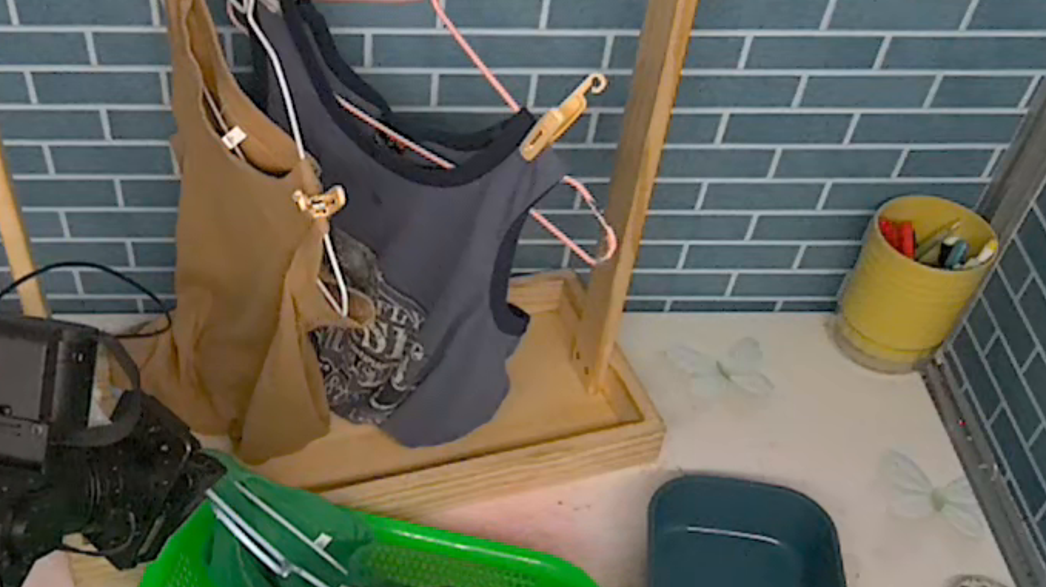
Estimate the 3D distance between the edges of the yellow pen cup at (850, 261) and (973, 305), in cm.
13.3
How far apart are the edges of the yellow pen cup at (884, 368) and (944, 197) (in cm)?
17.9
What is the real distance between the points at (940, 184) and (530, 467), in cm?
51.4
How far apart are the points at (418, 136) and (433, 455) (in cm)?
32.3
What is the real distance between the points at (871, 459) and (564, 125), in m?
0.568
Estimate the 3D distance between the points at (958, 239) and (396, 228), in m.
0.620
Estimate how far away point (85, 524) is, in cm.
67.0
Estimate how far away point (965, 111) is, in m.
1.076
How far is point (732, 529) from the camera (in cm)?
104.8
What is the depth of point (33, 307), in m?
0.869
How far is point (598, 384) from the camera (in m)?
1.153
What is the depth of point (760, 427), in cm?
116.5
